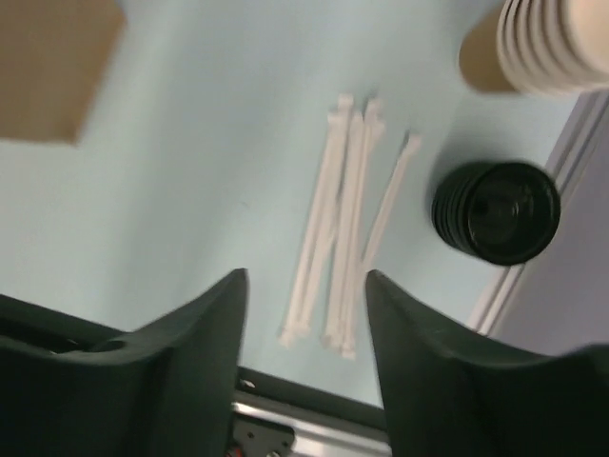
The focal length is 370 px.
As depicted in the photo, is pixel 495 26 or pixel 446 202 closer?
pixel 495 26

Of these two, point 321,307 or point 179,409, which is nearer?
point 179,409

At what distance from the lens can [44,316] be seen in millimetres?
360

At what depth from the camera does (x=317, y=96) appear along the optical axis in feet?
1.11

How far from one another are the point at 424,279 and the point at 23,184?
392 mm

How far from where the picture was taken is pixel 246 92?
0.33m

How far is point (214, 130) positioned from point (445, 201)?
0.719 ft

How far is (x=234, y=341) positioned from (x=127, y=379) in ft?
0.23

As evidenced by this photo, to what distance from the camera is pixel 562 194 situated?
0.38m

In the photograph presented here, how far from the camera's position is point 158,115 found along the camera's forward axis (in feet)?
1.08

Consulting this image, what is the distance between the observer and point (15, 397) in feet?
0.12

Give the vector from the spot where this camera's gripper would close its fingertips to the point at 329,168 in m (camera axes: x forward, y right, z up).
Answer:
(0.199, 0.023, 0.070)

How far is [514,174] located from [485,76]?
0.288 ft

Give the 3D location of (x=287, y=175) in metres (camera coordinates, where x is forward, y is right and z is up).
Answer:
(0.350, -0.017, 0.047)

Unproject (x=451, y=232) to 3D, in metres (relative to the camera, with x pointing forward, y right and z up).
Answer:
(0.334, 0.131, -0.006)

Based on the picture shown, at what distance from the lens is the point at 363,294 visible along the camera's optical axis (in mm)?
381

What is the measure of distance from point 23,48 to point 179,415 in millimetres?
245

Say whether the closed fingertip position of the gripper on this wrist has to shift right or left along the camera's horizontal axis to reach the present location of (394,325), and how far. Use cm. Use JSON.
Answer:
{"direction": "right", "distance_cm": 2.3}

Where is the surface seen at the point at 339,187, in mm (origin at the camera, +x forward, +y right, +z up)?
(356, 32, 37)

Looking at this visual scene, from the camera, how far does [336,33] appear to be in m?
0.33

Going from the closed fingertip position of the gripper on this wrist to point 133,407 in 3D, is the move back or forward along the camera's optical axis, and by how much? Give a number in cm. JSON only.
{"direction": "back", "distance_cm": 9.4}

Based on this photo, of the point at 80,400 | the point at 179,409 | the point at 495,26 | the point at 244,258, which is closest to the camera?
the point at 80,400

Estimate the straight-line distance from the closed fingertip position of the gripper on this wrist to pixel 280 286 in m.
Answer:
0.23

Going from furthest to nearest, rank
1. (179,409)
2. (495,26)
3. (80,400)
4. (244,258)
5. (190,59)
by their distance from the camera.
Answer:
(244,258), (190,59), (495,26), (179,409), (80,400)

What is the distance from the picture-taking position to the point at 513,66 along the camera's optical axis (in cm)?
26.5

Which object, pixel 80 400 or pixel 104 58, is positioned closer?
pixel 80 400

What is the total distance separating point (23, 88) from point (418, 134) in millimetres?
305
